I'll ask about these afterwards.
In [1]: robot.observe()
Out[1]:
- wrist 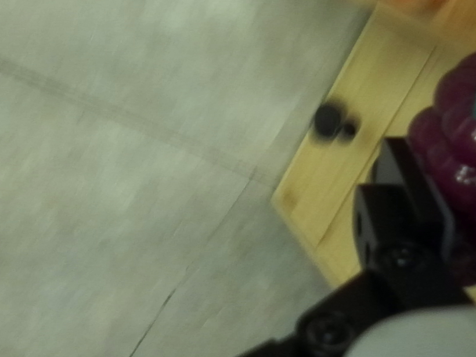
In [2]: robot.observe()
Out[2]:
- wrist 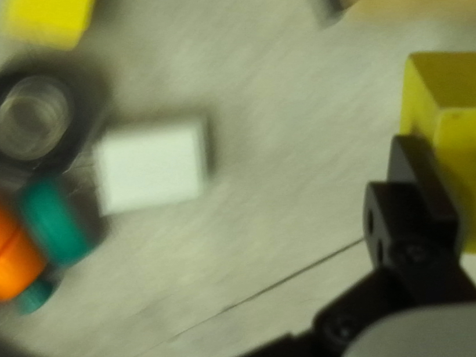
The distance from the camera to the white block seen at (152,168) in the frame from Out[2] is 0.329 m.
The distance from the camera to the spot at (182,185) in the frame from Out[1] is 0.473 m.
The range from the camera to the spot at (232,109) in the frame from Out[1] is 0.455 m.
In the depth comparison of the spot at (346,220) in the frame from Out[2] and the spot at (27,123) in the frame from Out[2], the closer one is the spot at (27,123) in the frame from Out[2].
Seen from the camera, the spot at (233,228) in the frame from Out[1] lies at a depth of 0.513 m.
